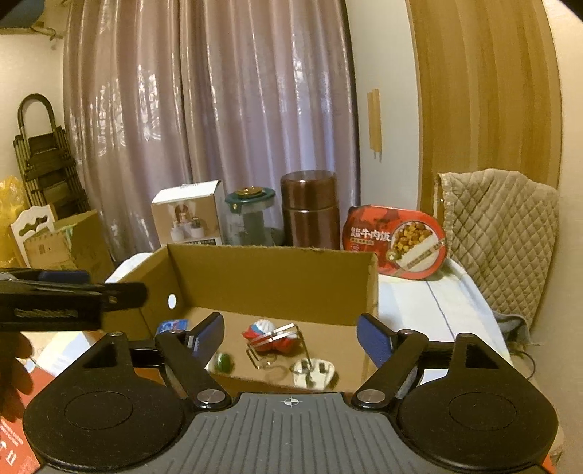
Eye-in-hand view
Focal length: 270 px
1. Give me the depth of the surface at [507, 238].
It's about 508 millimetres away.
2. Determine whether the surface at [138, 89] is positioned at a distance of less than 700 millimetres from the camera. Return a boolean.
False
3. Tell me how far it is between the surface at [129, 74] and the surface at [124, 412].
They're about 1787 millimetres apart.
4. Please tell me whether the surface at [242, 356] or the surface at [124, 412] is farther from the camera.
Looks like the surface at [242, 356].
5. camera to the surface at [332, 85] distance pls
The depth is 1158 millimetres.
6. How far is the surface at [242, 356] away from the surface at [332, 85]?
~1286 millimetres
